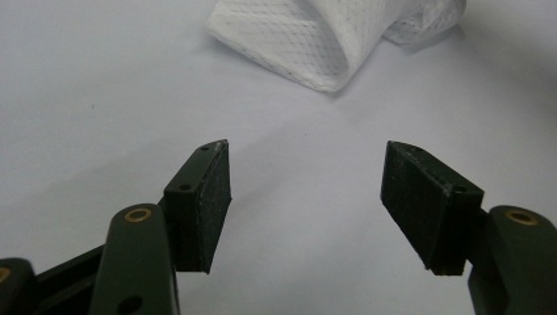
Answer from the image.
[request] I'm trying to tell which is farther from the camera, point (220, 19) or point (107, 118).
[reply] Point (220, 19).
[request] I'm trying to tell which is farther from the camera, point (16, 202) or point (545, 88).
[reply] Point (545, 88).
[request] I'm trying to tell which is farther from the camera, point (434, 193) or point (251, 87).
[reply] Point (251, 87).
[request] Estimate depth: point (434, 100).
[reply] 22.0 cm.
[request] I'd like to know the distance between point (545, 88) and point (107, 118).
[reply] 37.4 cm.
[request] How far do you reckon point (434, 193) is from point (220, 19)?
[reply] 15.7 cm.
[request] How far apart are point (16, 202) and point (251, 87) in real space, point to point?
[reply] 12.7 cm.
